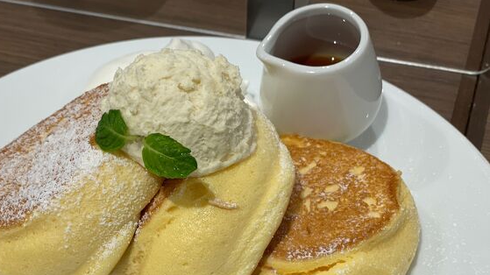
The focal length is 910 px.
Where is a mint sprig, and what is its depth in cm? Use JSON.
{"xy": [152, 148], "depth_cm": 33.3}
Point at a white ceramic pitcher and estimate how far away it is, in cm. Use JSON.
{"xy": [320, 86], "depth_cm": 40.8}
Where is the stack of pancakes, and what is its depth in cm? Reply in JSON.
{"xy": [188, 232], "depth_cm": 34.2}
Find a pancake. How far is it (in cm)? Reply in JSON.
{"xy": [53, 213], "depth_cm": 34.1}
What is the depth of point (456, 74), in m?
0.531
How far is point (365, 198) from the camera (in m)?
0.371
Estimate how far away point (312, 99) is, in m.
0.413
